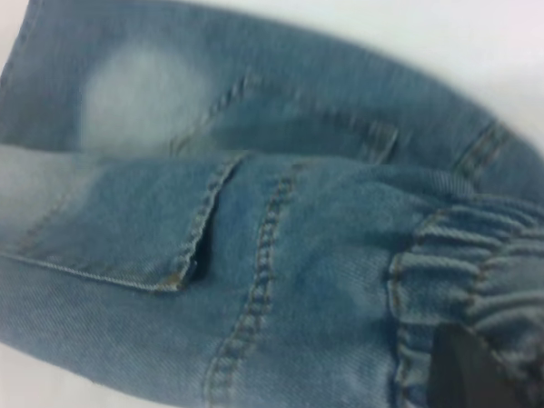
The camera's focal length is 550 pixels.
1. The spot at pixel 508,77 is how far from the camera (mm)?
235
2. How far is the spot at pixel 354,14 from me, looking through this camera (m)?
0.283
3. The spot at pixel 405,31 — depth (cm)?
26.6
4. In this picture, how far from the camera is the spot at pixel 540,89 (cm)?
22.7
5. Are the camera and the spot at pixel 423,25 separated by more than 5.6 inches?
yes
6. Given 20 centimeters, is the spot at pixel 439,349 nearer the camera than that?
yes
